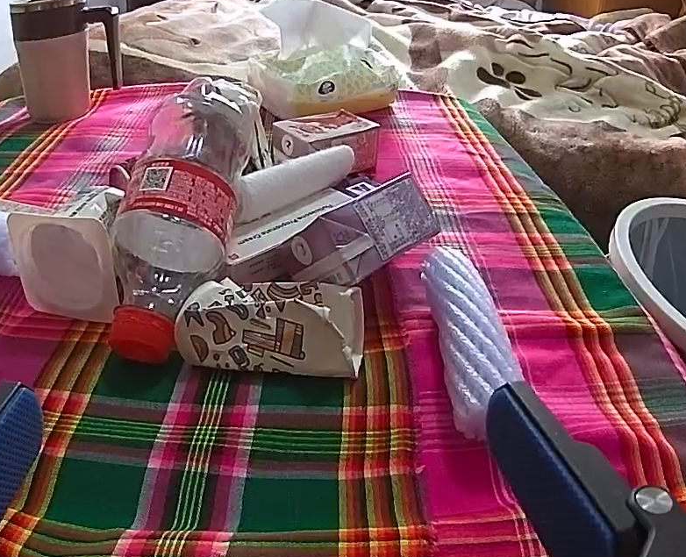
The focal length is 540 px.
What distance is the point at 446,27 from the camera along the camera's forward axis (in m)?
1.021

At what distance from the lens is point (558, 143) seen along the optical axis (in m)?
0.724

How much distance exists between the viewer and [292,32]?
0.489 metres

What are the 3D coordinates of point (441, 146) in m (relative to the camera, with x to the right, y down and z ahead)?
(0.092, -0.118, 0.478)

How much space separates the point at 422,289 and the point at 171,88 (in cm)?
41.9

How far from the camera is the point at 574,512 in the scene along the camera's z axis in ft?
0.254

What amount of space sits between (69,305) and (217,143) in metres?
0.119

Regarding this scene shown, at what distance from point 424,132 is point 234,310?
1.110ft

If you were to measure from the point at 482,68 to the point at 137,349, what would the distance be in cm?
86.6

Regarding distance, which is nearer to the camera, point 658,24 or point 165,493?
point 165,493

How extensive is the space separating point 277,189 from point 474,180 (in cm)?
18.8

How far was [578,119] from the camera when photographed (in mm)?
827

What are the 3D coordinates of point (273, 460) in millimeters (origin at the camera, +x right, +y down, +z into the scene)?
(-26, 74, 208)

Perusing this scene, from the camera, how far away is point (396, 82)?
54.2 cm

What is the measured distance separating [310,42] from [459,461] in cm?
43.8

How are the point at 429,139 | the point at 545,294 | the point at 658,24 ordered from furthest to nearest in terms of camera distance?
the point at 658,24 → the point at 429,139 → the point at 545,294

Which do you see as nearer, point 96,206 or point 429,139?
point 96,206

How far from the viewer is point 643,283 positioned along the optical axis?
1.054ft

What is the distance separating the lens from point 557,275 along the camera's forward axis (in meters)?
0.332

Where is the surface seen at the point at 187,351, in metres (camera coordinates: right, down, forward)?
(-0.071, 0.034, 0.240)

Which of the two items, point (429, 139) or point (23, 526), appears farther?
point (429, 139)

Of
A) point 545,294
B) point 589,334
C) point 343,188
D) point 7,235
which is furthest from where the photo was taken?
point 343,188

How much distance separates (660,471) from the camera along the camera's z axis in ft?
0.672
